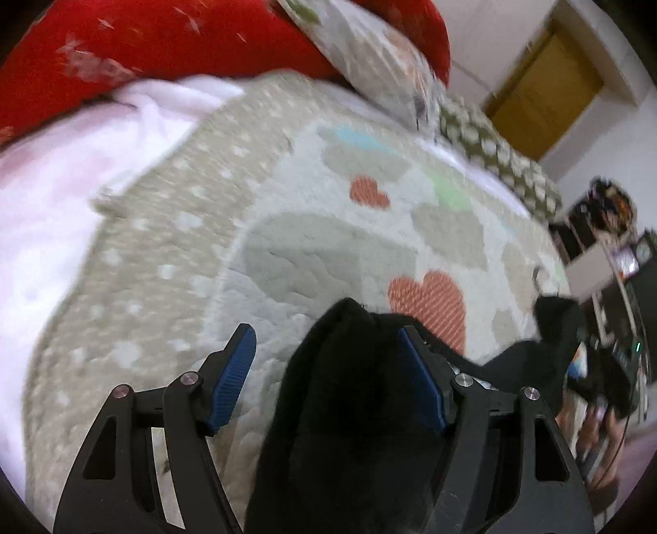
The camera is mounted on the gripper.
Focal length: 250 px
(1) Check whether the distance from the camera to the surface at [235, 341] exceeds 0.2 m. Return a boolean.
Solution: false
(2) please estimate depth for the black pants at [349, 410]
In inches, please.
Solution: around 5.3 in
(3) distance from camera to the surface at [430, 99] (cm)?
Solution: around 43.5 cm
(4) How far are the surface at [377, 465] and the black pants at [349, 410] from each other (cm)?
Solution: around 4.3 cm
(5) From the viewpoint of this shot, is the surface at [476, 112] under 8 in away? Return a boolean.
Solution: false
